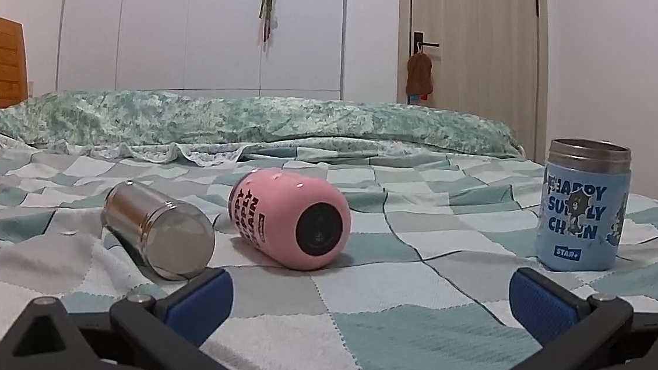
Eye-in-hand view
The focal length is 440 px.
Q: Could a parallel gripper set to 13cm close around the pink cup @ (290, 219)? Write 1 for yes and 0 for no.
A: 1
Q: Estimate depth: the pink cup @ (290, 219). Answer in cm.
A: Roughly 34.0cm.
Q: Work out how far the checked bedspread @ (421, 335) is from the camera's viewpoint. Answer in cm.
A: Roughly 23.2cm.
